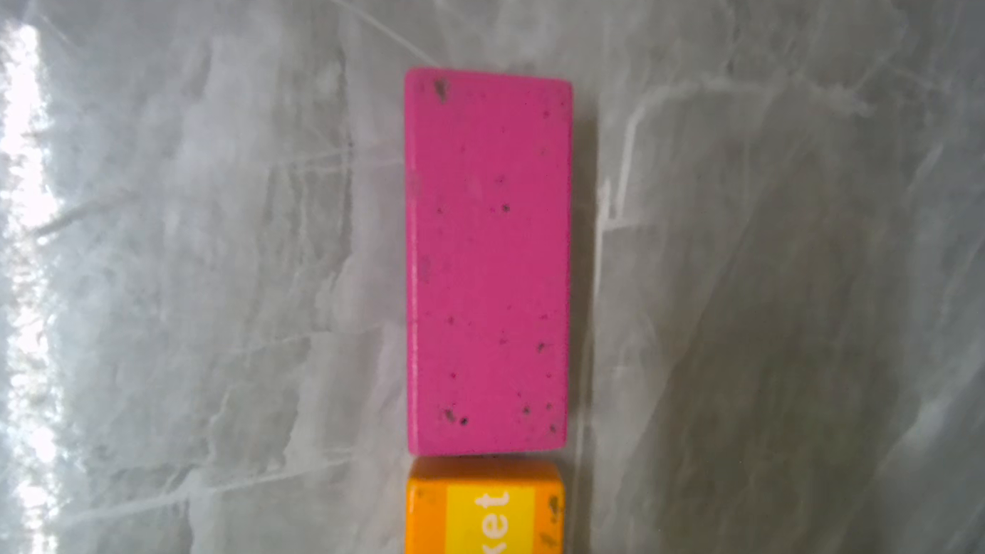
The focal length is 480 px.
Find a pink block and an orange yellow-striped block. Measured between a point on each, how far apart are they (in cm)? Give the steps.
Pink block: pixel (489, 126), depth ≈ 7.8 cm
Orange yellow-striped block: pixel (484, 505), depth ≈ 8.3 cm
Difference in the image plane ≈ 5.9 cm
Depth difference = 8.3 - 7.8 = 0.5 cm
Distance = sqrt(difference in the image plane^2 + depth difference^2) = sqrt(5.9^2 + 0.5^2) = 5.9 cm
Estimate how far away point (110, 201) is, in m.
0.08
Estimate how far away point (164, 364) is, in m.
0.09
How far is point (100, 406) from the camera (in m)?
0.09
